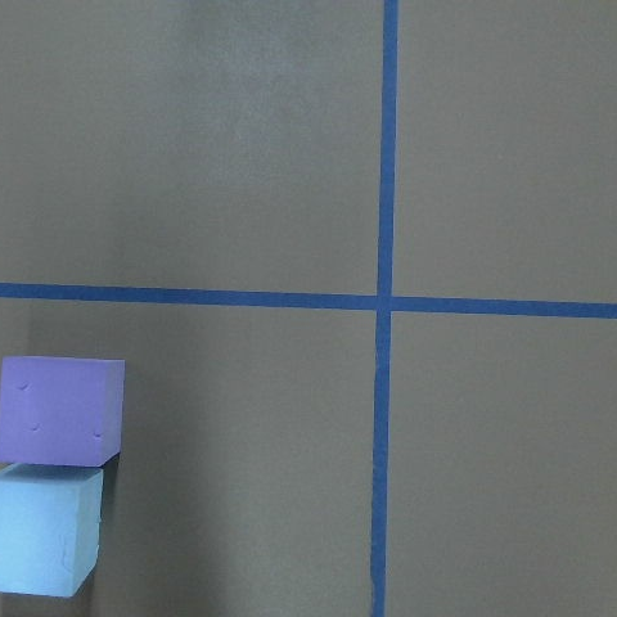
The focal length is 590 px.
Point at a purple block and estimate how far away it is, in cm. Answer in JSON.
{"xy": [62, 404], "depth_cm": 34.6}
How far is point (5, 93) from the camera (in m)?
0.423
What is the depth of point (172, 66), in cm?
42.2
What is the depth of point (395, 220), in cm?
41.1
